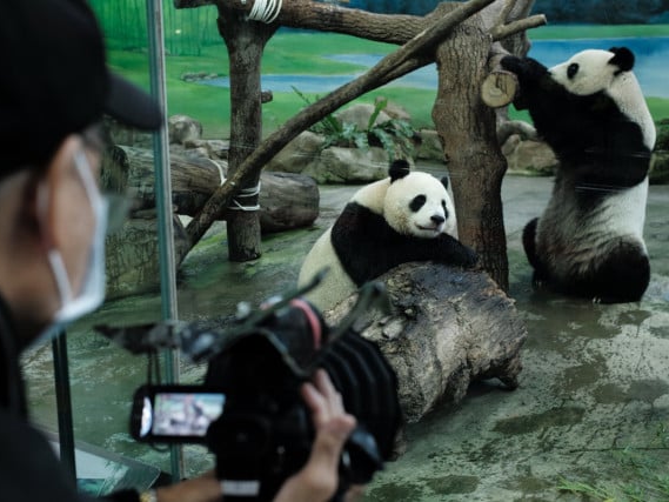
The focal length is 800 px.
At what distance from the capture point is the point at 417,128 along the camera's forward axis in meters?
3.19

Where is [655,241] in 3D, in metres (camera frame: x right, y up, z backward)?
(1.46, 0.04, -3.65)

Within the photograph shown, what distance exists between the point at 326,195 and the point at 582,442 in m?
1.42

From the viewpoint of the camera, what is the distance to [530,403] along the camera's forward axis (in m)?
3.40

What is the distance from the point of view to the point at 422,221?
3359mm

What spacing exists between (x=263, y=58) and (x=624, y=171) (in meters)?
1.61

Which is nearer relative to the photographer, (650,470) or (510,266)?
(650,470)

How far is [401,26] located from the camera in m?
3.10

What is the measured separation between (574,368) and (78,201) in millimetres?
3212

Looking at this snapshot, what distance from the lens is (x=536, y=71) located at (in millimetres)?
3280

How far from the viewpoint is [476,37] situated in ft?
10.4

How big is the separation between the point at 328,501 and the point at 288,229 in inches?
101

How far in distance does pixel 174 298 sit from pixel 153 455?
55cm

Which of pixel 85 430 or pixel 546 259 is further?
pixel 546 259

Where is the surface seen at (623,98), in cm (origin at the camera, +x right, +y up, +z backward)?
(122, 65, -338)

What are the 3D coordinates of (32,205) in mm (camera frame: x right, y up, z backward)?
(-225, 34, -594)

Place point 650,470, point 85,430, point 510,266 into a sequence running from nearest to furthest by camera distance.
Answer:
1. point 85,430
2. point 650,470
3. point 510,266

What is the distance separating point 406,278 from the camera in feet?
10.8

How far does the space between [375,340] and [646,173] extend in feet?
4.57

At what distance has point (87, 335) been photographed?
7.56 feet

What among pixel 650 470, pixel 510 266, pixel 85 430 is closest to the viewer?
pixel 85 430

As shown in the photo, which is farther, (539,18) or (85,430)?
(539,18)

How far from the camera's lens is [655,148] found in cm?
341
